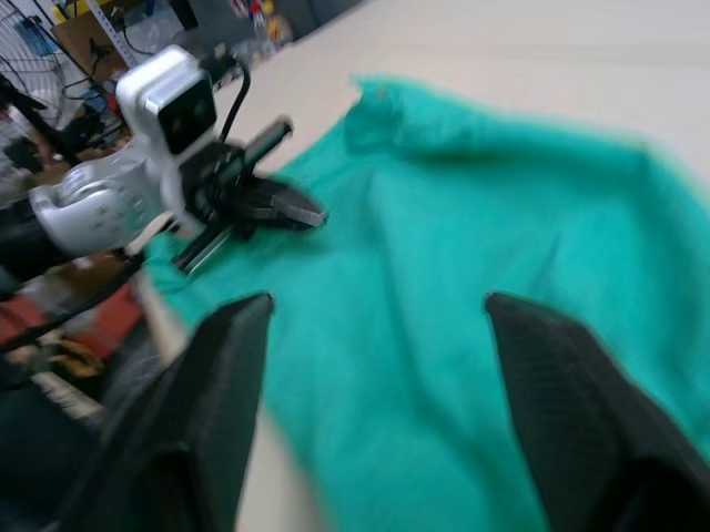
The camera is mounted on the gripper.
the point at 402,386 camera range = 7.1 in
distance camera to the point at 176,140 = 10.3 in
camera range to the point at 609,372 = 2.5 in
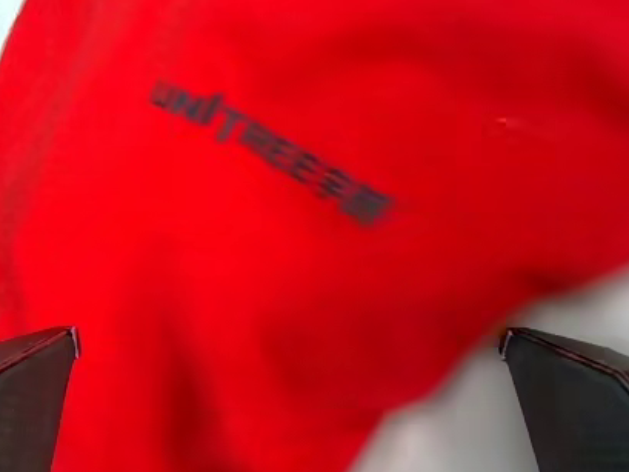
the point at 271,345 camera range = 4.6 in
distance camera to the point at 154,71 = 6.2 in
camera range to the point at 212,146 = 5.5 in
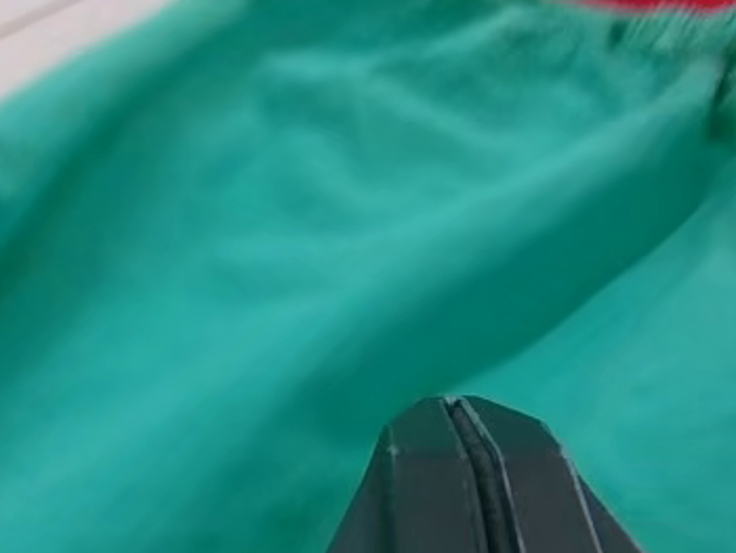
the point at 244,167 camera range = 8.5 in
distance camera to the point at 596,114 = 9.0 in
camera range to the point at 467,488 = 2.7 in
